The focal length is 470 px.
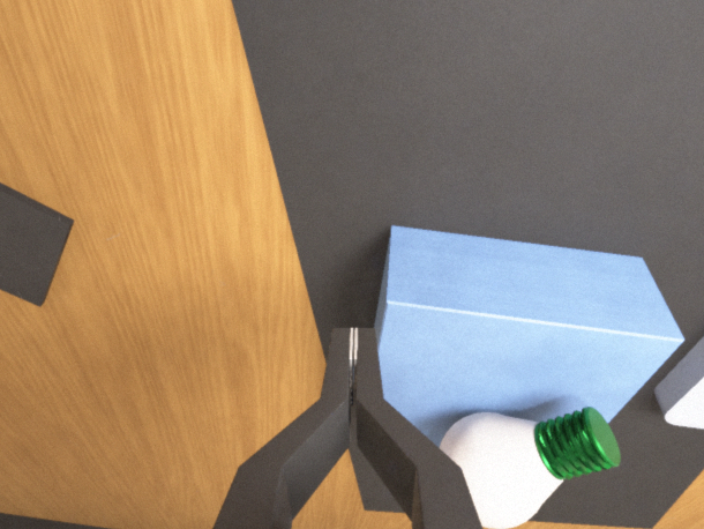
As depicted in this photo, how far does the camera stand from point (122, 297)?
0.974ft

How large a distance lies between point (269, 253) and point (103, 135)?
0.317ft

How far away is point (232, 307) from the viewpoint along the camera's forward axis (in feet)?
0.959

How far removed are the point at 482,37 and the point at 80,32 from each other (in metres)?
0.157

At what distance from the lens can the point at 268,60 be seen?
184mm

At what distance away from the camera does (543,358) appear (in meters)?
0.209

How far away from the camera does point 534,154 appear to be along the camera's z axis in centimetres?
19.9

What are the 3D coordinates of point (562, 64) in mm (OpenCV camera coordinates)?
(78, -75, 173)

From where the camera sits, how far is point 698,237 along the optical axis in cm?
21.9

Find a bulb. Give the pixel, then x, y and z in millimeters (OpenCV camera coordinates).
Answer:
(526, 459), at (76, 85, 204)

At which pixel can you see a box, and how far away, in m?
[514,329], 0.198 m

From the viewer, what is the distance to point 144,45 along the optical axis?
0.187m

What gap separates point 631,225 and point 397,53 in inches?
5.36

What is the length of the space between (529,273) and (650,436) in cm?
22.1

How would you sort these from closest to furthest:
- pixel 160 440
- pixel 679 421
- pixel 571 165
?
pixel 571 165, pixel 679 421, pixel 160 440

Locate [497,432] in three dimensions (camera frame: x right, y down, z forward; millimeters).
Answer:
(67, 78, 216)

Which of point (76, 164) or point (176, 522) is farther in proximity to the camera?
point (176, 522)

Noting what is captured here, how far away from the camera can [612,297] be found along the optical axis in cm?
20.7

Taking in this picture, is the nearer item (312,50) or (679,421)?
(312,50)
